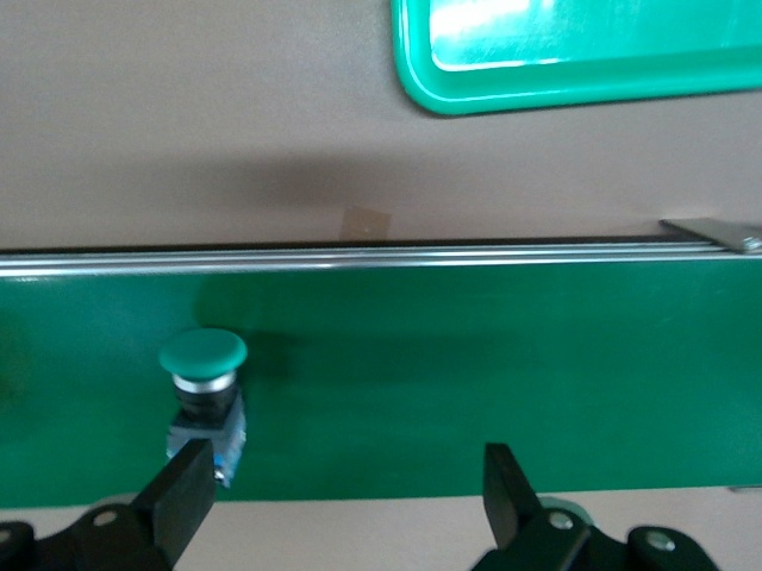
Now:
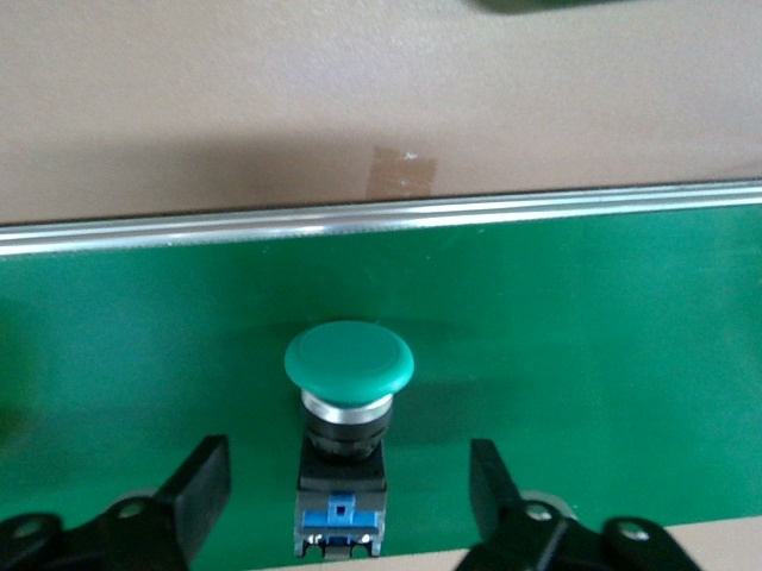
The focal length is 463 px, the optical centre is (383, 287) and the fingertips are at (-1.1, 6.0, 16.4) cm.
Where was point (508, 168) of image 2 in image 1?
[445, 222]
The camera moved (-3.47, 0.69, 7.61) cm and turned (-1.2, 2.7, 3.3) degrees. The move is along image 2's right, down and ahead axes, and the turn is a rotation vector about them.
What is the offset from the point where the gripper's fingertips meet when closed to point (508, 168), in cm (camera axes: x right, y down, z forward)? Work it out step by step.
Same point in image 1: (445, 222)
Lens distortion: small
Corrected for the turn = (445, 222) rotated by (1.2, -2.7, -3.3) degrees = (419, 210)
Disparity in x = 419 − 508 = -89 px
Pixels from centre = 419 − 383 = 36 px
Depth = (focal length × move right − pixels from centre × move ahead) ÷ disparity = (463 × (-3.47) − 36 × 7.61) ÷ (-89) = (-1606.61 − 273.96) ÷ (-89) = -1880.57 ÷ (-89) = 21.1 cm
Right of the camera = (x − centre x) × depth ÷ focal length = (508 − 383) × 21.1 ÷ 463 = 5.7 cm
Down from the camera = (y − centre y) × depth ÷ focal length = (168 − 287) × 21.1 ÷ 463 = -5.4 cm
Offset = (right, down, depth) − fingertips = (5.7, -5.4, 21.1) − (-1.1, 6.0, 16.4) = (6.8, -11.4, 4.7) cm
Between the fingers? no
